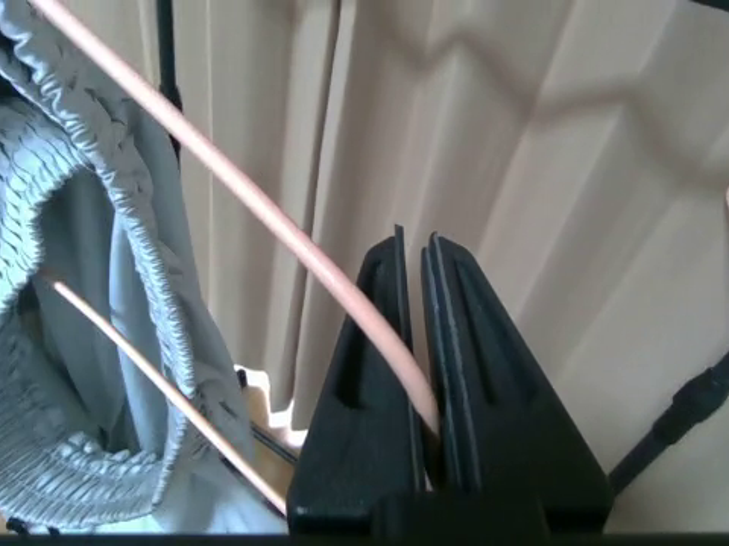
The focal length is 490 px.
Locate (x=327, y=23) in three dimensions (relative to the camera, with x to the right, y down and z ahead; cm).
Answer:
(-5.0, -33.9, 66.6)

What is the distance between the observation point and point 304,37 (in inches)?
26.59

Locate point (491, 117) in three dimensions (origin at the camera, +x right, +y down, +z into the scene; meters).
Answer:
(0.161, -0.197, 0.616)

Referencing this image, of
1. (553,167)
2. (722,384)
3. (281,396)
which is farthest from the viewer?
(281,396)

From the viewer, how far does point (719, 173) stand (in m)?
0.530

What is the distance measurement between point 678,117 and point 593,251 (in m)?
0.191

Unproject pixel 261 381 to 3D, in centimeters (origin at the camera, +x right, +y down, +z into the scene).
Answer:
(-26.3, 28.0, 127.4)

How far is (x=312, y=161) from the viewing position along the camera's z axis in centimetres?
80.6

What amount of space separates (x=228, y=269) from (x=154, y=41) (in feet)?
1.506

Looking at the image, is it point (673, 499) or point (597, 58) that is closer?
point (597, 58)

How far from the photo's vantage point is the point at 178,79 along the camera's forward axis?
2.732 ft

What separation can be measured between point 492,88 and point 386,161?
187mm

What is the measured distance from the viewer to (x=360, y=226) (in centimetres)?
81.2

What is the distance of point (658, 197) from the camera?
0.578 metres

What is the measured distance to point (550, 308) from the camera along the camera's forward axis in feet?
2.377

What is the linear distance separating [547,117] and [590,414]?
499mm

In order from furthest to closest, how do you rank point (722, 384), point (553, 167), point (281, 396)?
1. point (281, 396)
2. point (553, 167)
3. point (722, 384)

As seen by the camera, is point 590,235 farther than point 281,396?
No

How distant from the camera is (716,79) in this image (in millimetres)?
486

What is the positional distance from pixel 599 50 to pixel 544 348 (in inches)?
17.32

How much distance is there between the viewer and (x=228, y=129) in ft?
2.633

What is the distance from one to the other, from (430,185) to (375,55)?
19.3 cm

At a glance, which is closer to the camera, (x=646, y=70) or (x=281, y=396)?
(x=646, y=70)
